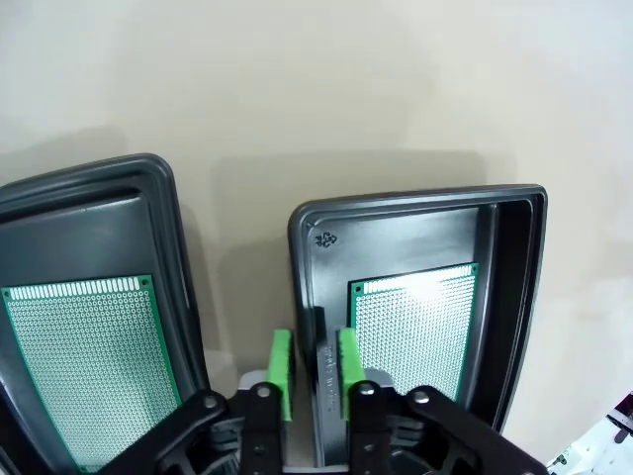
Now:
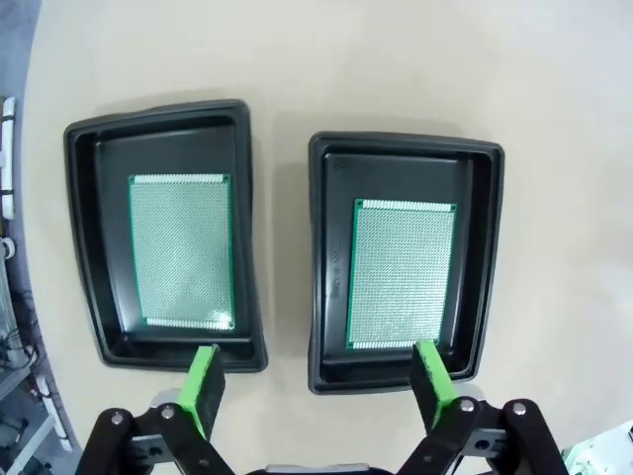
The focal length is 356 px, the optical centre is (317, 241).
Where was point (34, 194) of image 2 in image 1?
out of view
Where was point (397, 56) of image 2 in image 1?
[398, 59]
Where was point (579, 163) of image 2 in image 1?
[591, 185]
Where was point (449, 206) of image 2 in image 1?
[469, 268]
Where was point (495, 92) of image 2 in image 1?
[515, 108]
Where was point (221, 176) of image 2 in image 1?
[136, 280]
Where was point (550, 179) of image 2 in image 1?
[566, 210]
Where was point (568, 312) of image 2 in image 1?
[573, 344]
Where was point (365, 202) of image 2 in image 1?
[366, 286]
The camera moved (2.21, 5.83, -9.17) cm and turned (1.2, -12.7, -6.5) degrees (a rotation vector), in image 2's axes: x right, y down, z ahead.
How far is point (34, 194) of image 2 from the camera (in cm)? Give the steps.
Match in image 1: out of view, so can't triangulate
Depth by eye ≈ 23.5 cm
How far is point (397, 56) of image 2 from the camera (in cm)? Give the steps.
Match in image 1: (398, 59)
Lens distortion: too large to triangulate
Depth by eye ≈ 23.2 cm
